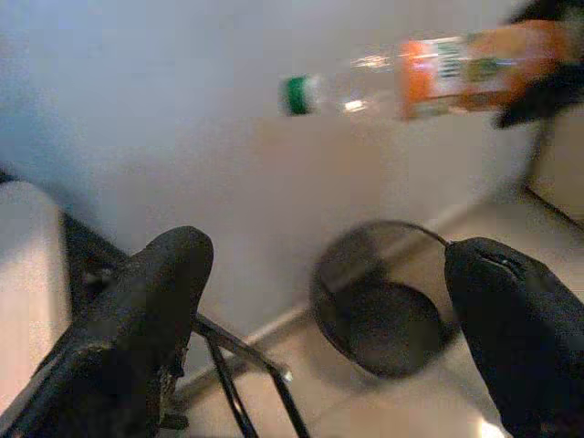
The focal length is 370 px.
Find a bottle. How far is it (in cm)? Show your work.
Position in the image: (475, 72)
Edges: (423, 40), (436, 115)
Apparent span = sqrt((436 - 423)^2 + (115 - 40)^2) = 76 px
True span: about 4.7 cm
Depth = focal length * true span / apparent span = 370 * 4.7 / 76 = 22.9 cm
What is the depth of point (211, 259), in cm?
9.9
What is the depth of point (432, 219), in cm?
84.2
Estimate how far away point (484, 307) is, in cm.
8.1
